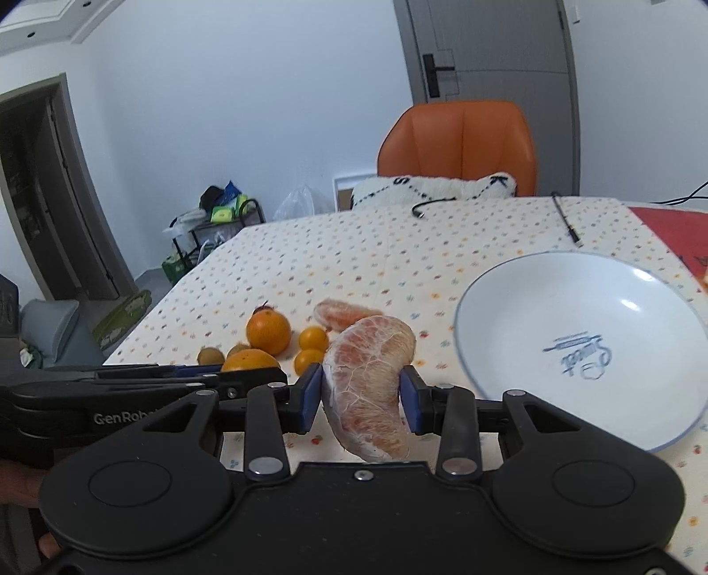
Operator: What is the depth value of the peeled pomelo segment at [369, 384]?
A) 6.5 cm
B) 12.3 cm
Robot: B) 12.3 cm
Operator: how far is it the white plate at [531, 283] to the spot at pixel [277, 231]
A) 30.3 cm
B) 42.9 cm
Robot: B) 42.9 cm
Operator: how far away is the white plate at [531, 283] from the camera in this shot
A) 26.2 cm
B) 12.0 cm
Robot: A) 26.2 cm
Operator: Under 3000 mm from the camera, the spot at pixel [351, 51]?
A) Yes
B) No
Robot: A) Yes
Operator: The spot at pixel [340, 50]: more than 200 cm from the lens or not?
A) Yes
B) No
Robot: B) No
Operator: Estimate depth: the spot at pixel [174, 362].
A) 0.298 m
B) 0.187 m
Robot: A) 0.298 m
